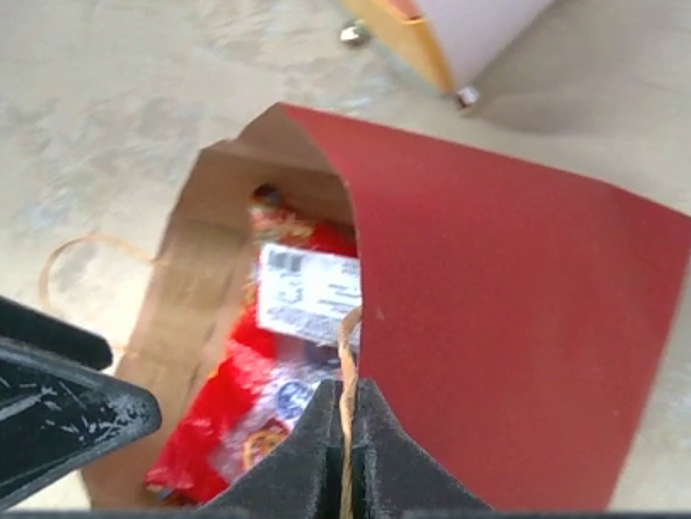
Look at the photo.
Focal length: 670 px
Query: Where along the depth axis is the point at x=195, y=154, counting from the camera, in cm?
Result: 62.6 cm
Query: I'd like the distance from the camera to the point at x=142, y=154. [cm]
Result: 65.0 cm
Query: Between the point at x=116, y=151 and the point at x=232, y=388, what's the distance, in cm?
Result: 32.6 cm
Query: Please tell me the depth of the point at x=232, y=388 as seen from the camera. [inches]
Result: 17.4 in
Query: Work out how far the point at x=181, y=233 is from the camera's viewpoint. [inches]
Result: 17.5 in
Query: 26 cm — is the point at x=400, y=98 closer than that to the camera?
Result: no
